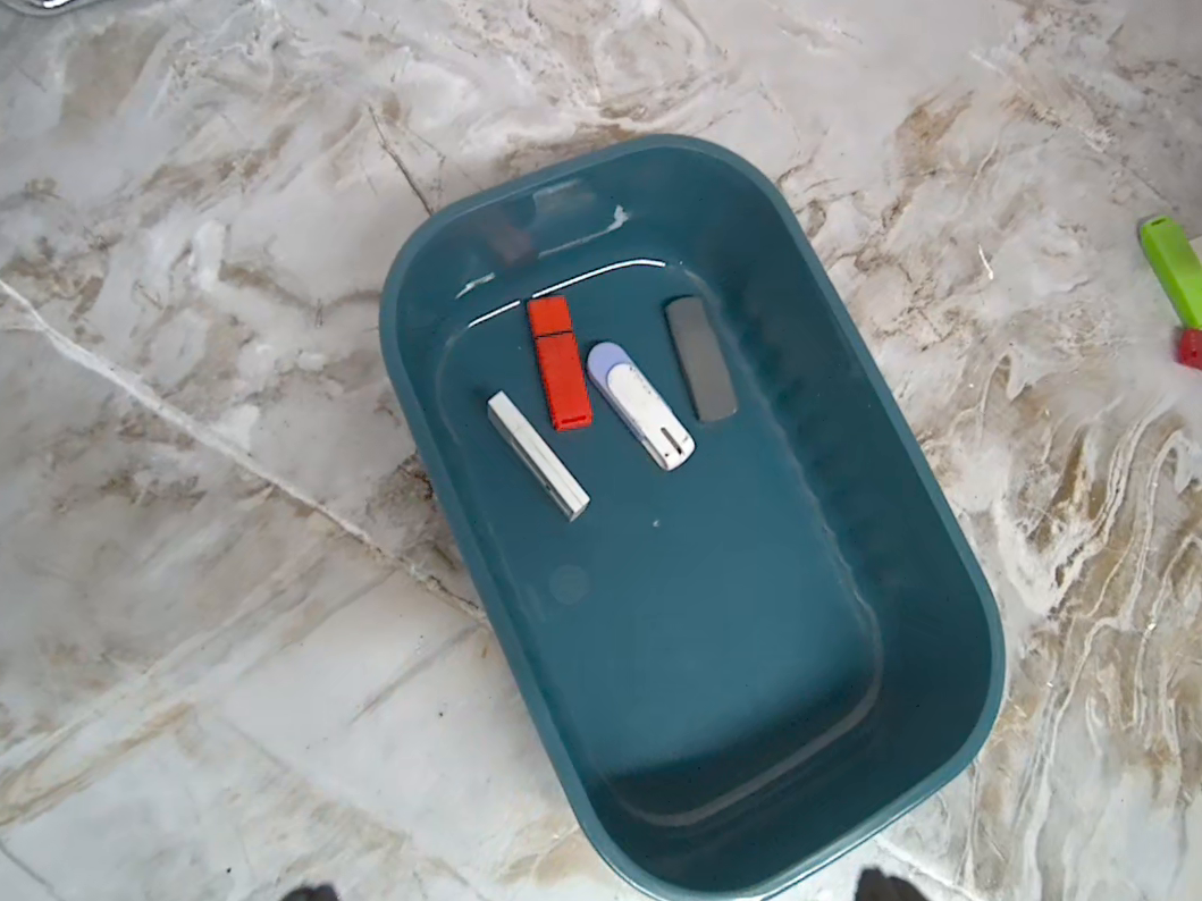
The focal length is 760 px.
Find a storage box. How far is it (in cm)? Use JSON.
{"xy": [694, 630], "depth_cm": 31.3}
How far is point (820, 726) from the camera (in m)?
0.312
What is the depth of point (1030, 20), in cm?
42.1
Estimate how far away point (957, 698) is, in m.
0.280
